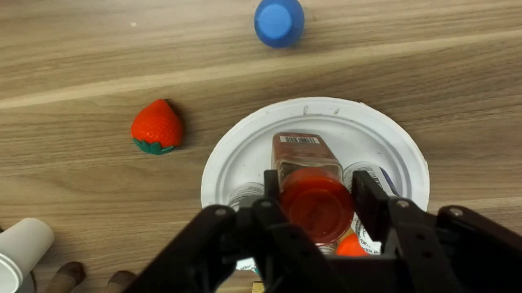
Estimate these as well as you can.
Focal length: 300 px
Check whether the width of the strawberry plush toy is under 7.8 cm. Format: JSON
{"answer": true}
